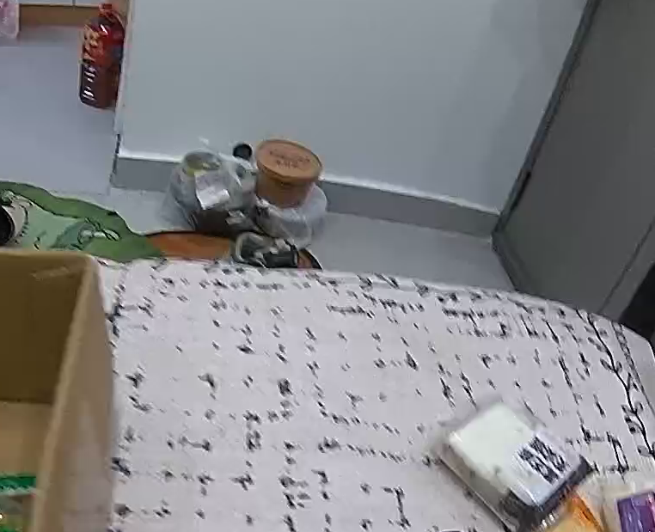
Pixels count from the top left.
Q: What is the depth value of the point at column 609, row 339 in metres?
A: around 0.46 m
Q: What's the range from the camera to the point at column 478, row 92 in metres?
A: around 1.36 m
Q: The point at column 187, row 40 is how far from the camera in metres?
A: around 1.22 m
